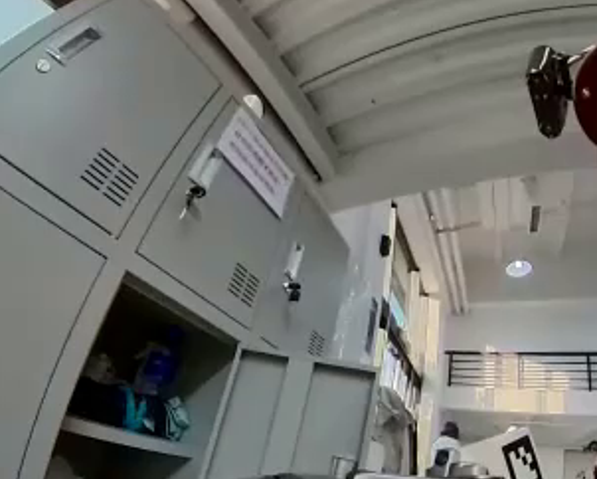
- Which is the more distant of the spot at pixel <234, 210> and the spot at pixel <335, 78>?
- the spot at pixel <335, 78>
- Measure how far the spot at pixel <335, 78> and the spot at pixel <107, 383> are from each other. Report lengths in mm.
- about 1751 mm
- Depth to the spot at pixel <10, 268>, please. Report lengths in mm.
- about 247 mm
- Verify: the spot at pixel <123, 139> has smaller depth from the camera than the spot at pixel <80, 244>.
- no
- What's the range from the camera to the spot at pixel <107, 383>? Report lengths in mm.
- about 454 mm
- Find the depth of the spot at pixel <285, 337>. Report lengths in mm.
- about 629 mm
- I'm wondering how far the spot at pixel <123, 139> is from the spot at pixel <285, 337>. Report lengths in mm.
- about 486 mm
